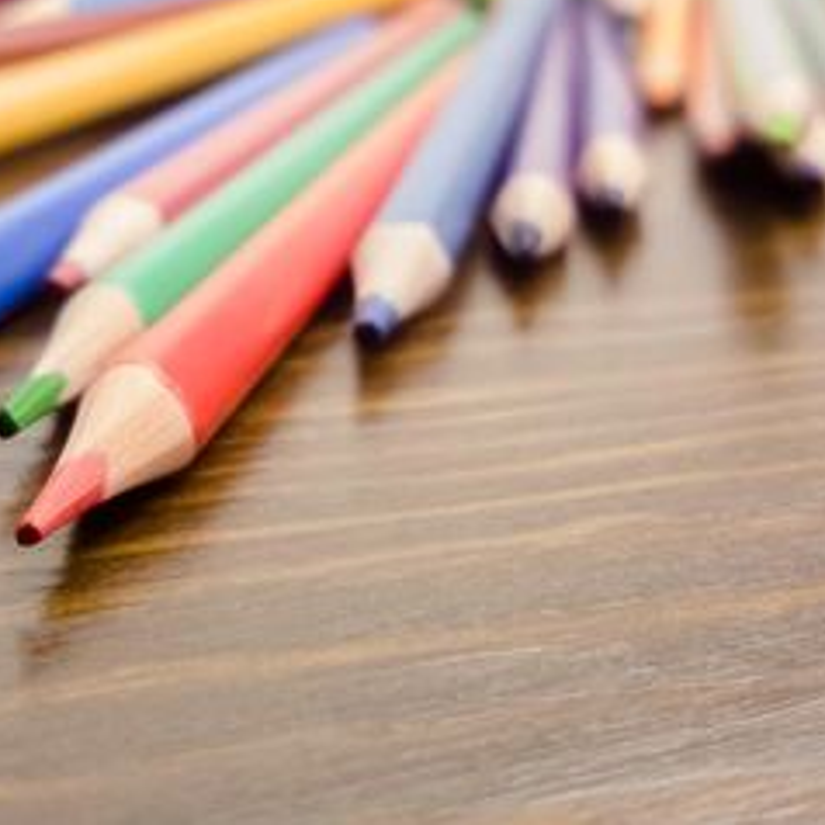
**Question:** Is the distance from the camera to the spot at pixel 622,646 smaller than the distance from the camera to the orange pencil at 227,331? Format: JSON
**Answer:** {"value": true}

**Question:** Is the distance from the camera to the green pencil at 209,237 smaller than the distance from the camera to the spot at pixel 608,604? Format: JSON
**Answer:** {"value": false}

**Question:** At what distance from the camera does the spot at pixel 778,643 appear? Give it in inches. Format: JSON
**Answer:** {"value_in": 6.4}

